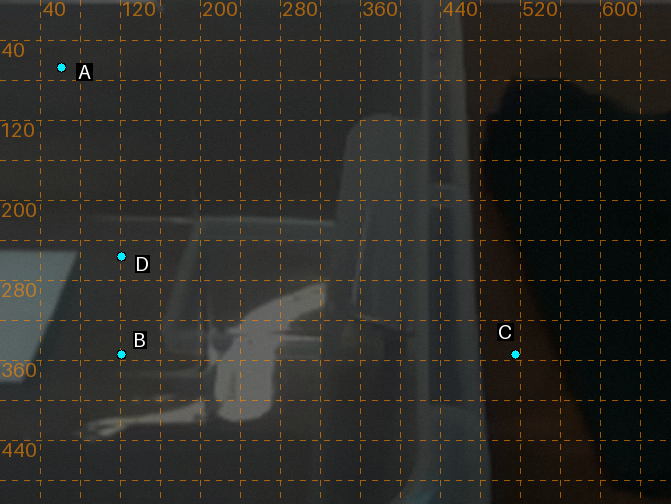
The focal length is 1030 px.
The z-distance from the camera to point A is 35.6 cm.
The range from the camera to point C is 35.1 cm.
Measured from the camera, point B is 34.0 cm away.
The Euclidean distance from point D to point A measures 7.3 cm.
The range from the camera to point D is 38.1 cm.
